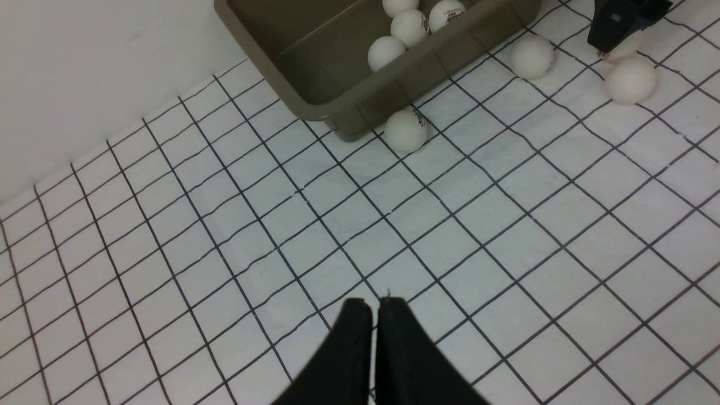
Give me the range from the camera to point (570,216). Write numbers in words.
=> sixteen inches
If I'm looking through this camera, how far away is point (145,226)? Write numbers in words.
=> twenty inches
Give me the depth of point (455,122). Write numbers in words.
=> nineteen inches
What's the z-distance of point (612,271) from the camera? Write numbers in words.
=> fifteen inches
